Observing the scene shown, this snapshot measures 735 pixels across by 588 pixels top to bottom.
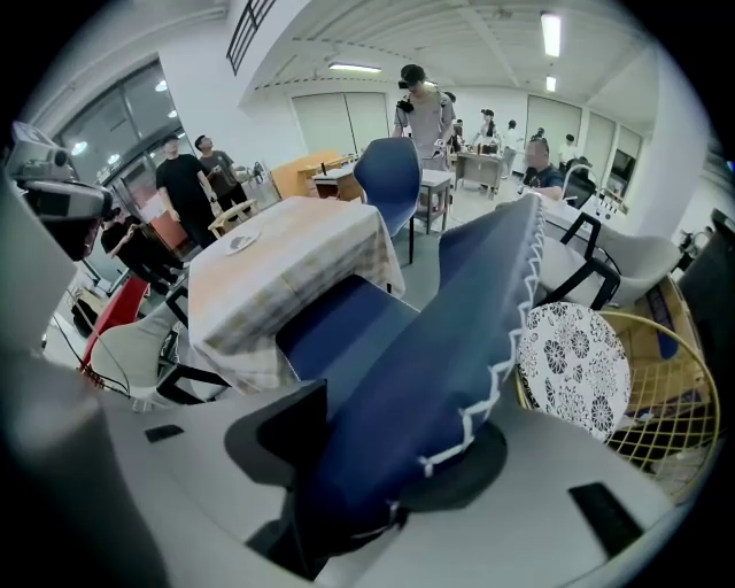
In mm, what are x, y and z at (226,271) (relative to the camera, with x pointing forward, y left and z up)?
(429, 400, 75)

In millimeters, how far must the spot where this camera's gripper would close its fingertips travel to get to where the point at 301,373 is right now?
406

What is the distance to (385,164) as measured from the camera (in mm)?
872

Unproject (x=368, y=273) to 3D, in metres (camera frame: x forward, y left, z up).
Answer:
(0.595, -0.016, 0.080)

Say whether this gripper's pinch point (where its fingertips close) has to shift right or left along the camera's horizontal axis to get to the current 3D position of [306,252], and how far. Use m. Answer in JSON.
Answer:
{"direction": "left", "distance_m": 0.133}

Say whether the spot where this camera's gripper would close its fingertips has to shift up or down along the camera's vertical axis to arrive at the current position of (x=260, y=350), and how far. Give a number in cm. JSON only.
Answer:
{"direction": "down", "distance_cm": 10.1}

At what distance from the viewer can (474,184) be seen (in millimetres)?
2891

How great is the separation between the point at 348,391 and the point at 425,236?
1.493 metres

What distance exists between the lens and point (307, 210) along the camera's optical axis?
60.5 centimetres

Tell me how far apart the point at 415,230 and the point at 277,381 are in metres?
1.642

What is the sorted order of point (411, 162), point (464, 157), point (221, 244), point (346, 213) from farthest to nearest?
1. point (464, 157)
2. point (411, 162)
3. point (221, 244)
4. point (346, 213)

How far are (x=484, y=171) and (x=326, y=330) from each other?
377.7cm

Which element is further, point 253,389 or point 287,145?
point 287,145

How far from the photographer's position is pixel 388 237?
22.05 inches

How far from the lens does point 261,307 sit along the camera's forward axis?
0.363 meters

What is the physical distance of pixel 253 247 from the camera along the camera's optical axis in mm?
497

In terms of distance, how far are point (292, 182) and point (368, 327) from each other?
4470 millimetres

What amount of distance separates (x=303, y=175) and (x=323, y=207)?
4206mm

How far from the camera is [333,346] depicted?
0.480 meters

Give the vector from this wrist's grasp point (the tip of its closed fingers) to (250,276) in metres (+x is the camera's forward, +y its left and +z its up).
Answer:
(0.278, 0.271, 0.105)

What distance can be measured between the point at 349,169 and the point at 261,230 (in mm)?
2045

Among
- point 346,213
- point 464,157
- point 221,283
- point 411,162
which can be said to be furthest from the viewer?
point 464,157

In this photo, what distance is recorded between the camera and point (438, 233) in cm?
167.3

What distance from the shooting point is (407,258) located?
4.362ft

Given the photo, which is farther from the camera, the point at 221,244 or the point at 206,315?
the point at 221,244

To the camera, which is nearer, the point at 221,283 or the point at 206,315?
the point at 206,315

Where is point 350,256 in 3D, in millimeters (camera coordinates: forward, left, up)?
(503, 37, 119)
